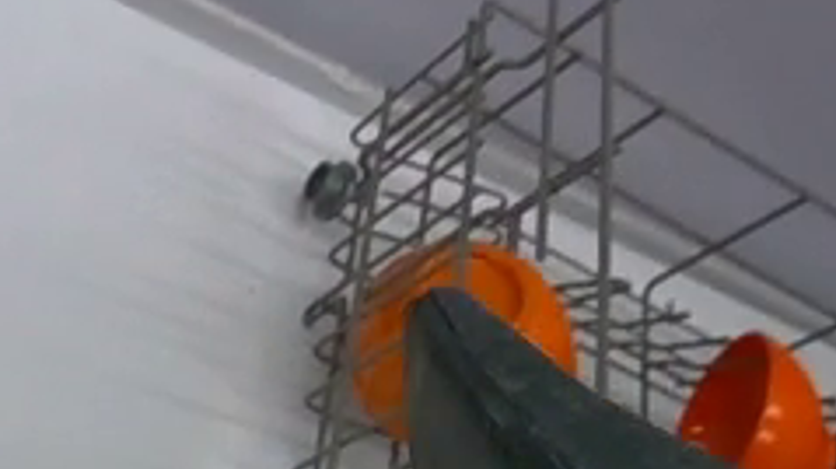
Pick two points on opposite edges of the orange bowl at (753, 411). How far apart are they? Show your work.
True size ≈ 7.8 cm
Edges: (705, 377), (834, 448)
Apparent size = √((834 - 705)² + (448 - 377)²) = 147 px
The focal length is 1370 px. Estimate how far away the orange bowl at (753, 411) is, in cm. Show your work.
Distance = focal length × true size / apparent size = 1370 × 7.8 / 147 = 72.7 cm
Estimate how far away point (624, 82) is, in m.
0.74
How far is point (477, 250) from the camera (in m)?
0.66
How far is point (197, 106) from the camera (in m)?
0.77
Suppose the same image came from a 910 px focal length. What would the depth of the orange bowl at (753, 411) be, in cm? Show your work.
Distance = focal length × true size / apparent size = 910 × 7.8 / 147 = 48.3 cm
